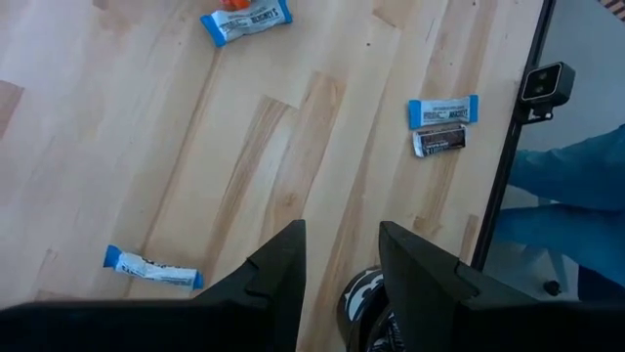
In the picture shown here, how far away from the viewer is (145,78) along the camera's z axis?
31.0 centimetres

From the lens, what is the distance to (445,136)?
1.265ft

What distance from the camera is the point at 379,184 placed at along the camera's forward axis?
0.375 m

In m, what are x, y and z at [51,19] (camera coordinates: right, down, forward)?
(-0.244, -0.147, 0.289)

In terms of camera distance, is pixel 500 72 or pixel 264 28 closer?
pixel 264 28

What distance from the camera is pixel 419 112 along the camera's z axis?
1.243ft

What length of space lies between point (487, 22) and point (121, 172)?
0.477 metres

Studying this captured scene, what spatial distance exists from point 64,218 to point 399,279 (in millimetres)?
329

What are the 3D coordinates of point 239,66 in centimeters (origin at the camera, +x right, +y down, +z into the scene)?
(-8.0, -11.8, 33.3)

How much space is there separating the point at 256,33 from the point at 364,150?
0.573 ft

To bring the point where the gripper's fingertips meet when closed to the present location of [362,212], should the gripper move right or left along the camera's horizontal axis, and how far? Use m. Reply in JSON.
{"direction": "right", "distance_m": 0.045}

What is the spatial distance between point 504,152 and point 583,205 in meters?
0.604

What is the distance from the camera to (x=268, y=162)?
0.341m

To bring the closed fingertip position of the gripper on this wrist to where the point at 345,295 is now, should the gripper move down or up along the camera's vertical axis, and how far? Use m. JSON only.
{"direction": "down", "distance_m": 0.110}

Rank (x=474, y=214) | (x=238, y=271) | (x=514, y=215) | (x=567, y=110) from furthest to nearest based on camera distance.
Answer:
(x=567, y=110) > (x=514, y=215) > (x=474, y=214) > (x=238, y=271)

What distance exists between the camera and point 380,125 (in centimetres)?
37.5

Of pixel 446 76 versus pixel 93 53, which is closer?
pixel 93 53

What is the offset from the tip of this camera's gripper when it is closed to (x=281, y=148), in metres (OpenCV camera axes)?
(-0.047, -0.052, 0.235)

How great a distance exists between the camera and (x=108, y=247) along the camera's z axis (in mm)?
292

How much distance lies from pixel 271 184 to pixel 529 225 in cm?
96.1

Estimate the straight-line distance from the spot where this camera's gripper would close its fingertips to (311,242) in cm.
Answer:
24.9

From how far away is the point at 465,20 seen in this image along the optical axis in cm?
40.7

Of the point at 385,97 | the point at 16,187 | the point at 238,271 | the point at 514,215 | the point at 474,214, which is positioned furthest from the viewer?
the point at 514,215

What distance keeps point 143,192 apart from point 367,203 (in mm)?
239

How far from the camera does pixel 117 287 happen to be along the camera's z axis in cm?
30.3

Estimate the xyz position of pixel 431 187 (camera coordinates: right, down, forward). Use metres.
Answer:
(0.144, 0.010, 0.393)

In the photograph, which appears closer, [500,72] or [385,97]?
[385,97]
